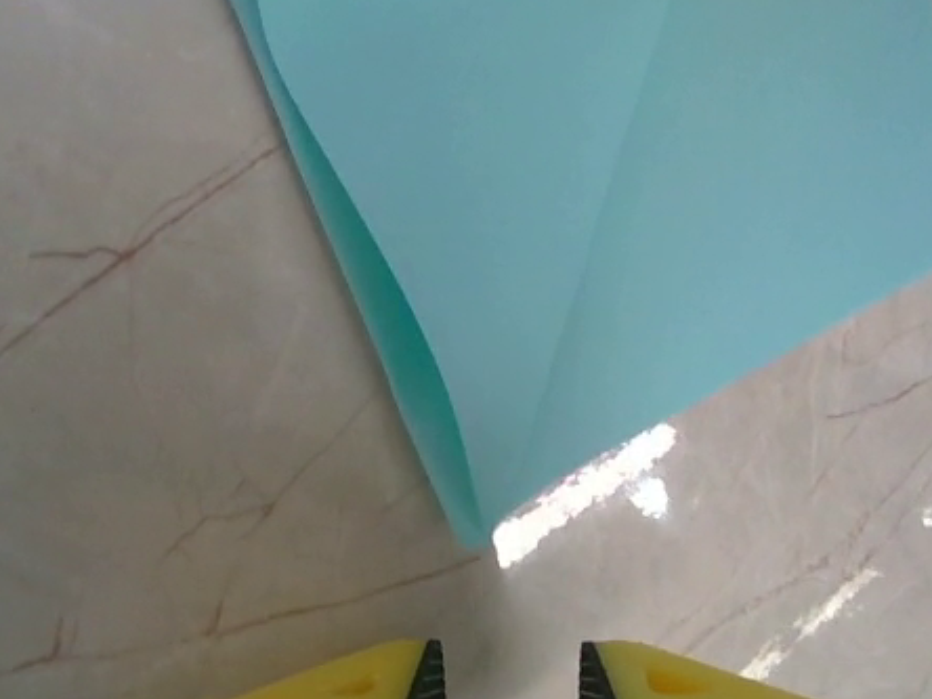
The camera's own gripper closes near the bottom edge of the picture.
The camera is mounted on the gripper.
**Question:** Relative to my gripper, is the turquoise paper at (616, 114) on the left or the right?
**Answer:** In the photo, the turquoise paper at (616, 114) is found to the right of the gripper.

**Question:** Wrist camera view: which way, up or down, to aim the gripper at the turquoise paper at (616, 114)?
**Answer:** From the wrist cam's viewpoint, getting the tool on the turquoise paper at (616, 114) means going up.

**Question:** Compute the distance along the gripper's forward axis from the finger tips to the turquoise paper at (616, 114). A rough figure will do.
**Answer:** Along the tool axis, the turquoise paper at (616, 114) sits beyond the tool tip by 0.03 m.

